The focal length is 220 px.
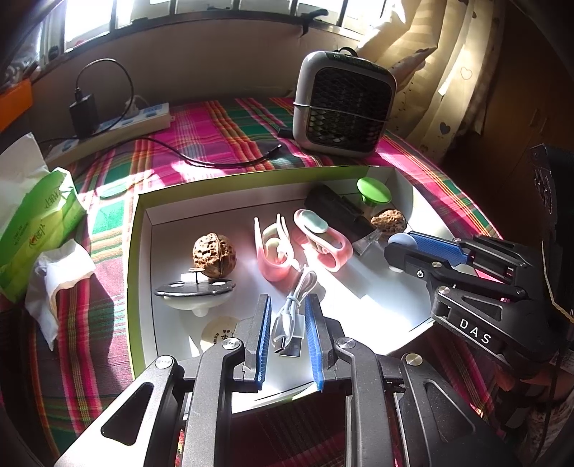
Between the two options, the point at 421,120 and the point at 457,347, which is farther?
the point at 421,120

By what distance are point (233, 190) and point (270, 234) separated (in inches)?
1.97

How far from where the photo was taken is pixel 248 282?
143 mm

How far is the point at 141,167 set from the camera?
204 millimetres

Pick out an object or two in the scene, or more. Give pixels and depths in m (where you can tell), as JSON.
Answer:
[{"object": "coiled white USB cable", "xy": [292, 311]}, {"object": "white stand", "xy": [196, 289], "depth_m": 0.102}, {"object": "green tissue pack", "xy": [32, 223]}, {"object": "green mushroom-shaped knob", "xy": [374, 190], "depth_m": 0.177}, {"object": "grey fan heater", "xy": [343, 104], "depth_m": 0.206}, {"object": "power strip", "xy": [118, 126], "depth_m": 0.229}]

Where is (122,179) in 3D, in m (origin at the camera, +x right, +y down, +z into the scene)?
(-0.184, -0.073, 0.190)

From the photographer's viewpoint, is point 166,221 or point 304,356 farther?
point 166,221

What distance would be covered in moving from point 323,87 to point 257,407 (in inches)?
10.56

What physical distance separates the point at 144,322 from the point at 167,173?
0.161 m

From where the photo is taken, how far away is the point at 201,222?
6.59 inches

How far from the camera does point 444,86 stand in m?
0.464

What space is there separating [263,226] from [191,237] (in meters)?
0.057

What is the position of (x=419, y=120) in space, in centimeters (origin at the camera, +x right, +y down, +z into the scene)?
(43.3, -40.3, 54.1)

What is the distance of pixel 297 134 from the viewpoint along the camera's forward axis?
0.243 m

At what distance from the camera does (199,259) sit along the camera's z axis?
124 mm

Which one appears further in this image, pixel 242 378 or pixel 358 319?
pixel 358 319

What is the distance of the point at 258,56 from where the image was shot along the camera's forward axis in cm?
36.6

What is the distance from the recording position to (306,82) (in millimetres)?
192
